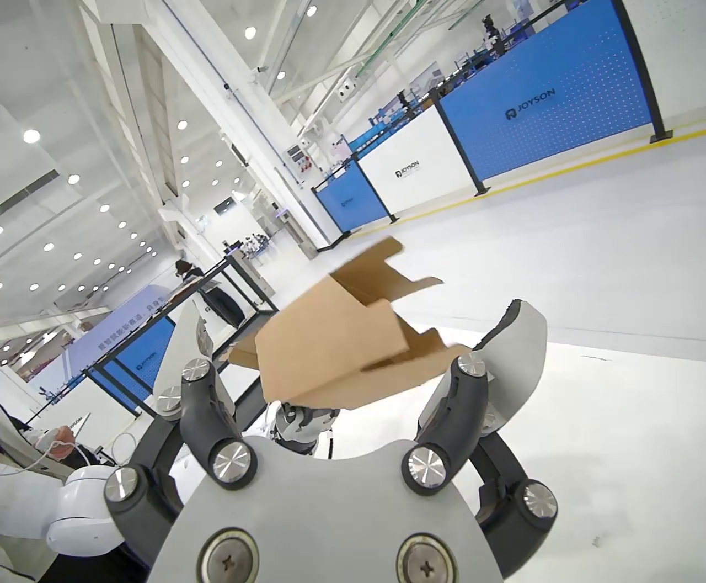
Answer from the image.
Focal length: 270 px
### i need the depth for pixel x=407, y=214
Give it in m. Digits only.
3.87

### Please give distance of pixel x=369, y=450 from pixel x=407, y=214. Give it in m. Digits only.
3.77

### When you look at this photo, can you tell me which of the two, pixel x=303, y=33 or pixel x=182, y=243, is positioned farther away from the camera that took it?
pixel x=182, y=243

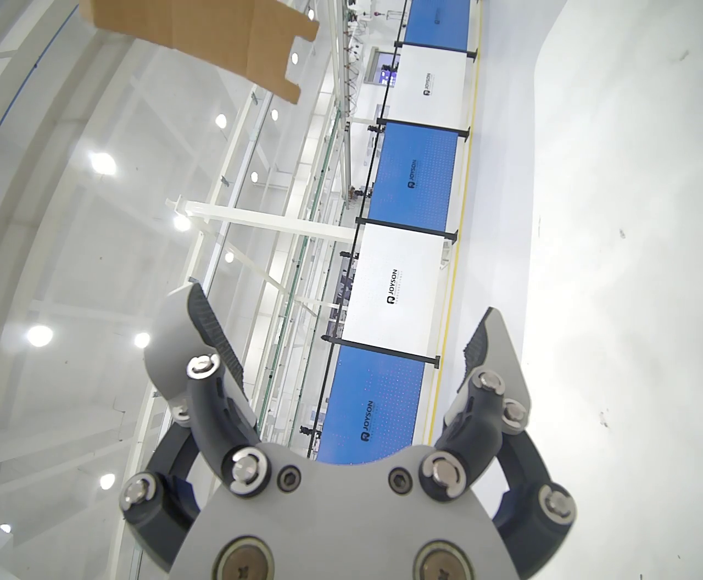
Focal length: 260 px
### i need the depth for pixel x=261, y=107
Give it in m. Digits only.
4.70

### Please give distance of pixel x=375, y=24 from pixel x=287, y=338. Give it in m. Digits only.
7.31

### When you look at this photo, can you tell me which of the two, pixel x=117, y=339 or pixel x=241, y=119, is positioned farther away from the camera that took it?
pixel x=241, y=119

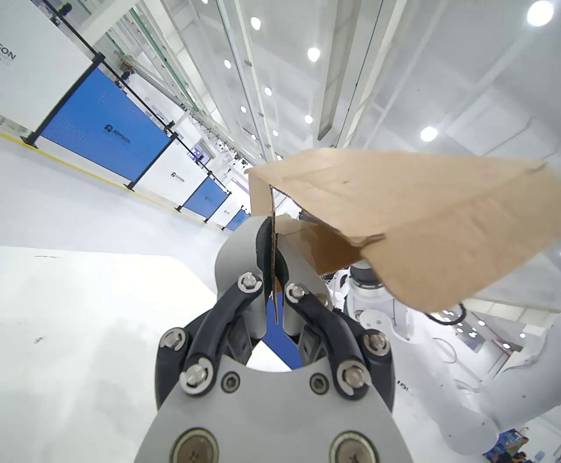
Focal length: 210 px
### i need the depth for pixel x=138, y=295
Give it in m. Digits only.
0.37

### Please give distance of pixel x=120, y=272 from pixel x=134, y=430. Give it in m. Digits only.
0.27

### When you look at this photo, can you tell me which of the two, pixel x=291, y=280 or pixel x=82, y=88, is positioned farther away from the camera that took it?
pixel x=82, y=88

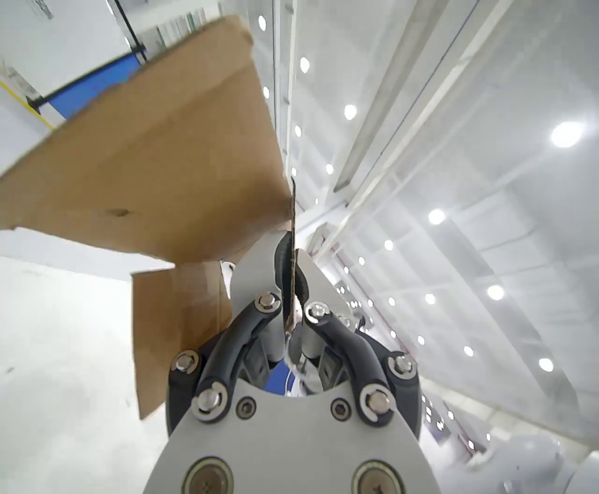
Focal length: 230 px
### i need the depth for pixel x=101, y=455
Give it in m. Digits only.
0.22

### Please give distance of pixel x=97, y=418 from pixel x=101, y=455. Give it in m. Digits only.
0.04

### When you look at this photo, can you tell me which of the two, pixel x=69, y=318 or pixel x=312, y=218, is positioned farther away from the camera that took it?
pixel x=312, y=218

